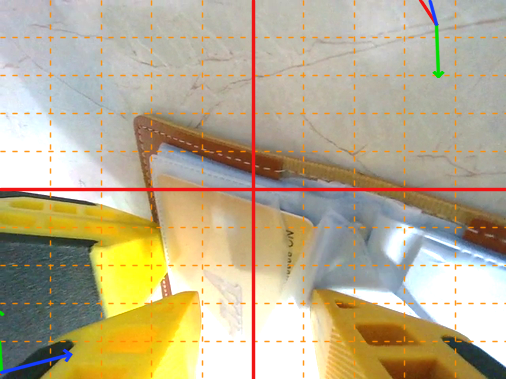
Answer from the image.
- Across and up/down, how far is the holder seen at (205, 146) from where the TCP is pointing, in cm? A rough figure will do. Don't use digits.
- left: one centimetre, up: four centimetres
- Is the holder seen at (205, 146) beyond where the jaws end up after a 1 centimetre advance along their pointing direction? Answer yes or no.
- yes
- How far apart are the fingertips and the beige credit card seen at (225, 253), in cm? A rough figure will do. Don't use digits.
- two centimetres
